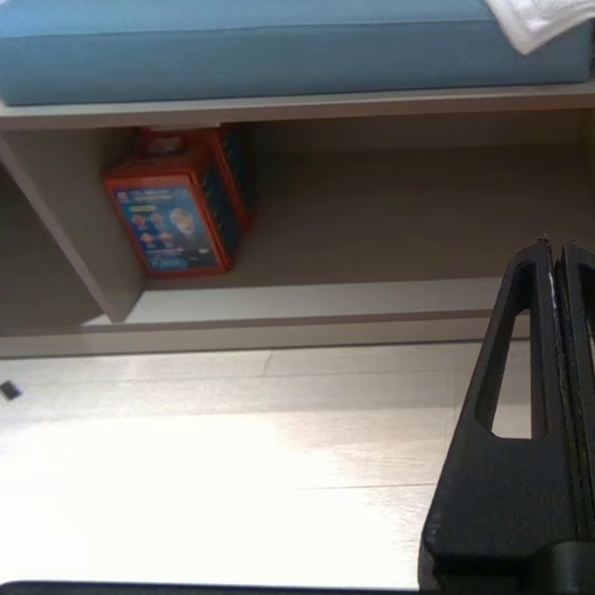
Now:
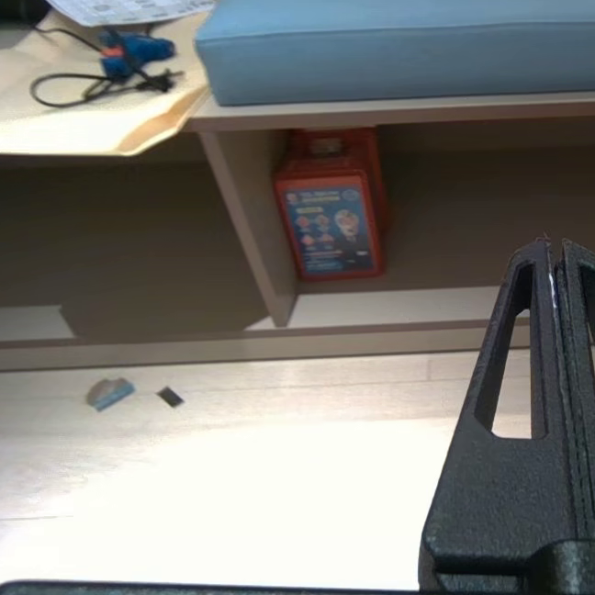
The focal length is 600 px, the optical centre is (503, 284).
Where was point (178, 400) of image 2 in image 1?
[16, 394]
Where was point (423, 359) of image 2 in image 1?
[265, 355]
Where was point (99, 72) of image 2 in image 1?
out of view
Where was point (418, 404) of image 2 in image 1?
[246, 399]
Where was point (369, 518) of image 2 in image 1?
[170, 509]
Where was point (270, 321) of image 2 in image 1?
[106, 318]
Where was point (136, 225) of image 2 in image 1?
[7, 222]
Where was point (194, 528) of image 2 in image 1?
out of view
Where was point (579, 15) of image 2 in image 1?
[342, 17]
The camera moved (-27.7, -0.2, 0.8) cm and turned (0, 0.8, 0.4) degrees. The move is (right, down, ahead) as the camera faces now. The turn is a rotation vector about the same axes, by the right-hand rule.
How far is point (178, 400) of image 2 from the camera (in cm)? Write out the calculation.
Same point in image 1: (16, 394)
Lens distortion: too large to triangulate
Depth by eye: about 89.9 cm
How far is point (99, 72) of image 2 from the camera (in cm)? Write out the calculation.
Same point in image 1: out of view, so can't triangulate
Depth by eye: about 74.7 cm
